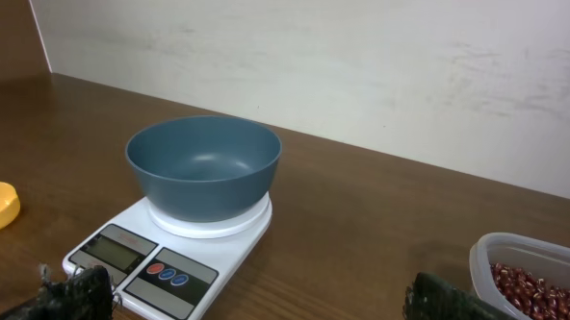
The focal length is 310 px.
How far left or right of the fingertips is the scale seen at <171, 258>? Answer: 91 mm left
Can you tell me the distance from the gripper's fingers to the bowl seen at <203, 158>? Answer: 343 mm
In the approach direction, what's the distance between the fingertips and the scale? Answer: 169 mm
